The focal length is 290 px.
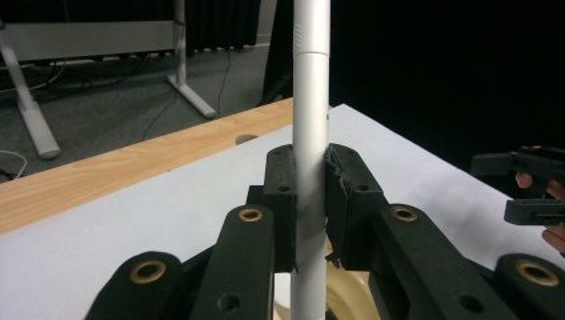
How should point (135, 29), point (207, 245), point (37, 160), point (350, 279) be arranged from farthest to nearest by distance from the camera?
1. point (135, 29)
2. point (37, 160)
3. point (207, 245)
4. point (350, 279)

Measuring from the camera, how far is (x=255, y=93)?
6.378ft

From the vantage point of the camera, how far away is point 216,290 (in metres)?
0.048

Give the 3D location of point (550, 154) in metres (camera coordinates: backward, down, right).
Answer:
(-0.326, -0.008, 0.304)

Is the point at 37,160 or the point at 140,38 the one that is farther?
the point at 140,38

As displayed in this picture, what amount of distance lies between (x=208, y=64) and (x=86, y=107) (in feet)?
3.046

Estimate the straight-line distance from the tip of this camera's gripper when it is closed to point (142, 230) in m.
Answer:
0.245

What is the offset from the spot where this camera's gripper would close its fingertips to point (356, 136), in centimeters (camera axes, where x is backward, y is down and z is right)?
(-41.3, -5.1, 12.5)

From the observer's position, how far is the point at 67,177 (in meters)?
0.352

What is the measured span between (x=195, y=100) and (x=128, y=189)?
140.8 cm

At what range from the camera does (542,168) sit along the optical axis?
0.312 metres

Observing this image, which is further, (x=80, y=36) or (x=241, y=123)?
(x=80, y=36)

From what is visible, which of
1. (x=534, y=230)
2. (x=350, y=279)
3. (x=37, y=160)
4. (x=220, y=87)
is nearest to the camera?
(x=350, y=279)

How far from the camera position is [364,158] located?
0.478 m

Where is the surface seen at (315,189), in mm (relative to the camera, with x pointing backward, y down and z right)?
(-97, 10, 11)

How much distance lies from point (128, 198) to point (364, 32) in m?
0.810

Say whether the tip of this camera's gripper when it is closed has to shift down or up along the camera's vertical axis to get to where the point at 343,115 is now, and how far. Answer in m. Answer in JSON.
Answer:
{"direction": "up", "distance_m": 0.098}

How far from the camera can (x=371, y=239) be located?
0.075m

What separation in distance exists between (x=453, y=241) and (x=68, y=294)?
417mm

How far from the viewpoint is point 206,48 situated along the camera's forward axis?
226.3cm

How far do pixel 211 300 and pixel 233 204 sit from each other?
0.304 meters

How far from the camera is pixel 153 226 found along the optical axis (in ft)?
0.985

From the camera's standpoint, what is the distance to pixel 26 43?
1217mm

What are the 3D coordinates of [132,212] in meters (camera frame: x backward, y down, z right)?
(-0.309, 0.056, -0.161)

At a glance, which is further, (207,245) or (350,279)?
(207,245)

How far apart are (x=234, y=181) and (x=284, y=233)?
30.8 cm

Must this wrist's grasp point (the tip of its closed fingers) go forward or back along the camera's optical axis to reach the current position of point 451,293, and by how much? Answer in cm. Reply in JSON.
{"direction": "back", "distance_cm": 6.7}
